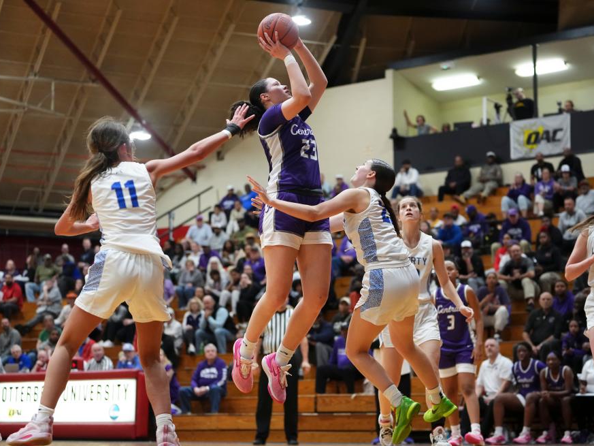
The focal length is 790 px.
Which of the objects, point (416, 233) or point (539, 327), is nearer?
point (416, 233)

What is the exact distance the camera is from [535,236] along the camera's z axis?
17104mm

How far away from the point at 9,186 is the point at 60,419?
1591 cm

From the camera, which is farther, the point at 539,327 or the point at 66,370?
the point at 539,327

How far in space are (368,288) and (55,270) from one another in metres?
16.6

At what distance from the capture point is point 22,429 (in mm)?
4881

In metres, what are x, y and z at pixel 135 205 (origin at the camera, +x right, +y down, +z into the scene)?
(-1.05, -0.11, 5.12)

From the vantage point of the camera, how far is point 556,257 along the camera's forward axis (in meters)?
14.4

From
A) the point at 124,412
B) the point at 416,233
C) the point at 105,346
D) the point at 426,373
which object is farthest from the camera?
the point at 105,346

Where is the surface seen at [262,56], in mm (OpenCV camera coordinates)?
(-970, -4663, 22152)

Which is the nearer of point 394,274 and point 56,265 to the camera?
point 394,274

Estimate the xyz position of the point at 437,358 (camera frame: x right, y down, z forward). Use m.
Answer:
(1.40, 1.34, 7.85)

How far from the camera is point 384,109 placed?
22959 mm

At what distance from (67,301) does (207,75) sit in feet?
24.7

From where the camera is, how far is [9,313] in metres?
19.1

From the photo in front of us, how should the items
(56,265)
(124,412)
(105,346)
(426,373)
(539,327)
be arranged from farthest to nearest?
(56,265) → (105,346) → (539,327) → (124,412) → (426,373)

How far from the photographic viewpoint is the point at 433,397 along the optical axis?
6.15 metres

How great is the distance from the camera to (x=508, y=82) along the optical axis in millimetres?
23436

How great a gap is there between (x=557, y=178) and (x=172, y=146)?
1164 cm

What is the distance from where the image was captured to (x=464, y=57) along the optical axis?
2214cm

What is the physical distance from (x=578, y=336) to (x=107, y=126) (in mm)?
8797

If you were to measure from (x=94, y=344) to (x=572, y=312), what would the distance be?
8129mm

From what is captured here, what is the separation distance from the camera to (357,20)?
21.1 metres
